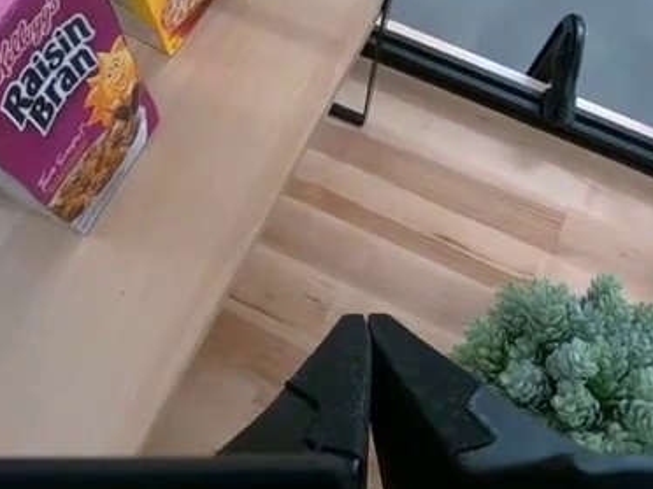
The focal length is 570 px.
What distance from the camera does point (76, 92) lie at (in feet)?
0.715

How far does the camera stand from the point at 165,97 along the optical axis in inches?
11.76

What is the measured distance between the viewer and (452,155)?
1.508 feet

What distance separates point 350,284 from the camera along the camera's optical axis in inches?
16.78

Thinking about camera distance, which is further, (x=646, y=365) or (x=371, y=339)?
(x=646, y=365)

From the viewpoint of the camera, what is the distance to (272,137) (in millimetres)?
294

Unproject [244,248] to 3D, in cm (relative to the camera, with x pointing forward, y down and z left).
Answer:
(27.7, 0.2, 4.0)

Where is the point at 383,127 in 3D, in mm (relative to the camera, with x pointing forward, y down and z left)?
(465, -96, -46)

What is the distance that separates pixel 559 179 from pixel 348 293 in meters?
0.194

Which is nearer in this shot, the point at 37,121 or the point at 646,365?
the point at 37,121

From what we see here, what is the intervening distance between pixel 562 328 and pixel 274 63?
20.6 cm

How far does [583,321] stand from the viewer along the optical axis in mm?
294

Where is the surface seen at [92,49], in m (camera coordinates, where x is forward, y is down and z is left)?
(0.216, -0.075, 0.090)

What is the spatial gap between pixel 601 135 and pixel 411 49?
6.51 inches

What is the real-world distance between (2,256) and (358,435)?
0.263m

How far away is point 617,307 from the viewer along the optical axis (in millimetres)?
308

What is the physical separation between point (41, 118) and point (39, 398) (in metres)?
0.128

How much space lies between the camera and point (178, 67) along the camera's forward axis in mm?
304

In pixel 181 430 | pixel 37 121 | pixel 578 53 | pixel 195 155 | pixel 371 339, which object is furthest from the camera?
pixel 578 53

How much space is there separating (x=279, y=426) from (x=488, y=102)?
1.479ft

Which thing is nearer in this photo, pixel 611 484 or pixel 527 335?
pixel 611 484

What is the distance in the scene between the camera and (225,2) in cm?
31.7

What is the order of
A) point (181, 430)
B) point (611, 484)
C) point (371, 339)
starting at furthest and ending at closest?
point (181, 430) > point (371, 339) > point (611, 484)
